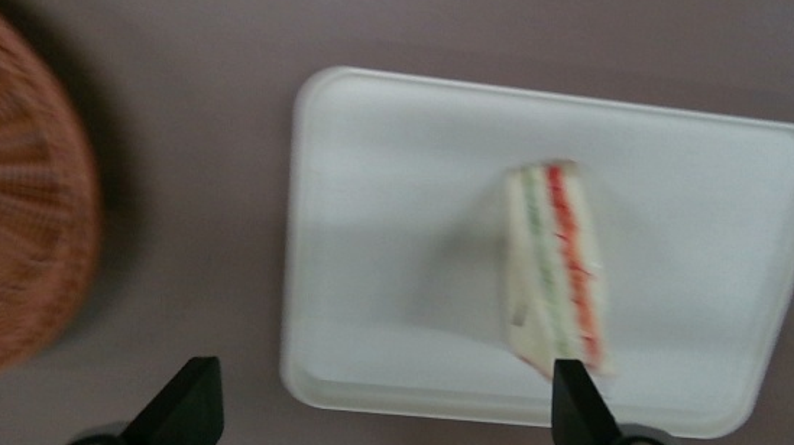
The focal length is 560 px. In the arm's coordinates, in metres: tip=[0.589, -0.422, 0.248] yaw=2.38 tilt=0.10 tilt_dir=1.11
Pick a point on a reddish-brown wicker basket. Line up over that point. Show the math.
Reddish-brown wicker basket: at (18, 207)
Spot straight below the gripper: (403, 171)
Gap right in the picture ~ -0.265 m
Gap up in the picture ~ -0.018 m
Picture right, in the arm's axes = (cos(yaw), sin(yaw)) = (cos(2.38), sin(2.38)) = (-0.724, 0.690)
Picture up, in the arm's axes = (-sin(yaw), cos(yaw)) = (-0.690, -0.724)
Move = gap right * picture right + gap up * picture up = -0.265 * (-0.724, 0.690) + (-0.018) * (-0.690, -0.724) = (0.204, -0.170) m
Goal = tip + move = (0.589, -0.422) + (0.204, -0.170) = (0.793, -0.592) m
Distance to move = sqrt(0.204**2 + (-0.170)**2) = 0.266 m
Lined up to begin with (within 0.02 m)? 0.266 >= 0.02, so no
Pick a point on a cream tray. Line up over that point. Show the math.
Cream tray: at (388, 207)
Spot straight below the gripper: (403, 171)
Gap right in the picture ~ -0.012 m
Gap up in the picture ~ -0.027 m
Picture right, in the arm's axes = (cos(yaw), sin(yaw)) = (cos(2.38), sin(2.38)) = (-0.724, 0.690)
Picture up, in the arm's axes = (-sin(yaw), cos(yaw)) = (-0.690, -0.724)
Move = gap right * picture right + gap up * picture up = -0.012 * (-0.724, 0.690) + (-0.027) * (-0.690, -0.724) = (0.027, 0.011) m
Goal = tip + move = (0.589, -0.422) + (0.027, 0.011) = (0.616, -0.411) m
Distance to move = sqrt(0.027**2 + 0.011**2) = 0.029 m
Lined up to begin with (within 0.02 m)? 0.029 >= 0.02, so no
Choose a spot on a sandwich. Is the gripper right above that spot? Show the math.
Sandwich: at (553, 272)
Spot straight below the gripper: (403, 171)
Gap right in the picture ~ 0.091 m
Gap up in the picture ~ -0.050 m
Picture right, in the arm's axes = (cos(yaw), sin(yaw)) = (cos(2.38), sin(2.38)) = (-0.724, 0.690)
Picture up, in the arm's axes = (-sin(yaw), cos(yaw)) = (-0.690, -0.724)
Move = gap right * picture right + gap up * picture up = 0.091 * (-0.724, 0.690) + (-0.050) * (-0.690, -0.724) = (-0.031, 0.099) m
Goal = tip + move = (0.589, -0.422) + (-0.031, 0.099) = (0.558, -0.323) m
Distance to move = sqrt((-0.031)**2 + 0.099**2) = 0.104 m
Lined up (within 0.02 m)? 0.104 >= 0.02, so no
